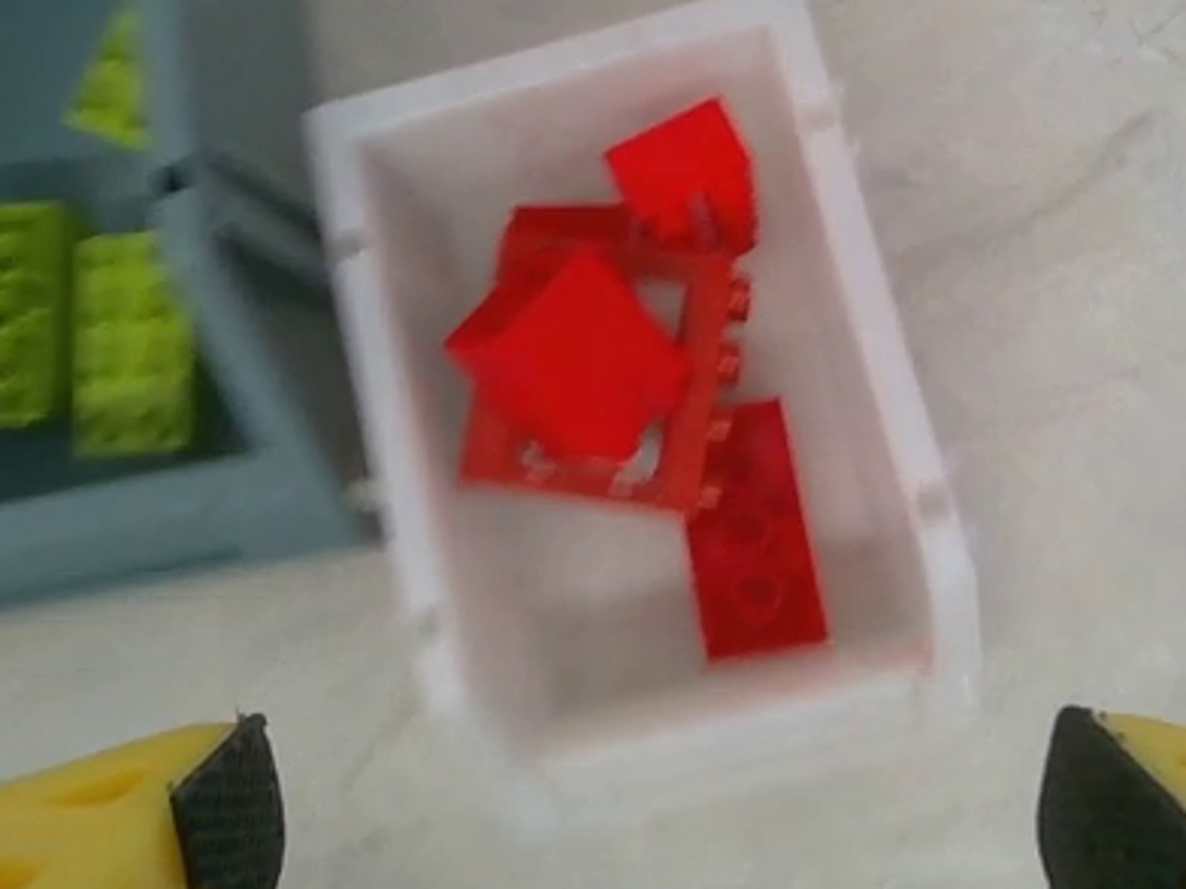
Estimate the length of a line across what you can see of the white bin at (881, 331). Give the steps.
True size: about 11.9 cm
Edges: (383, 492), (908, 348)
Size in pixels = sqrt((908 - 383)^2 + (492 - 348)^2) = 544 px
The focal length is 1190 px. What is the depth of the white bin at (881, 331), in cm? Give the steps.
Distance = focal length * true size / size in pixels = 1190 * 11.9 / 544 = 26.0 cm
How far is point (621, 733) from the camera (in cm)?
28.2
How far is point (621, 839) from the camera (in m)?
0.320
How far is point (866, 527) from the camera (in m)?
0.325
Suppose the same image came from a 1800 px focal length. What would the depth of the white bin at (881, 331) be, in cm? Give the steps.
Distance = focal length * true size / size in pixels = 1800 * 11.9 / 544 = 39.4 cm
